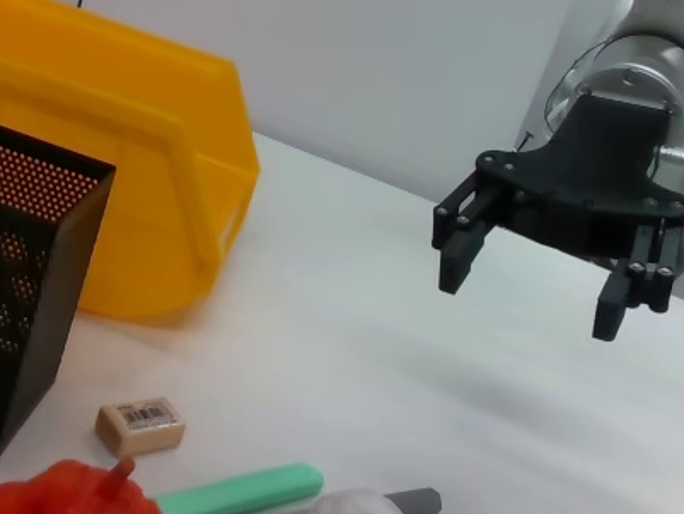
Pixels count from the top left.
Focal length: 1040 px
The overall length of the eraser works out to 3.7 cm.
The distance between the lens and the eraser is 44.1 cm.
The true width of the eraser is 2.3 cm.
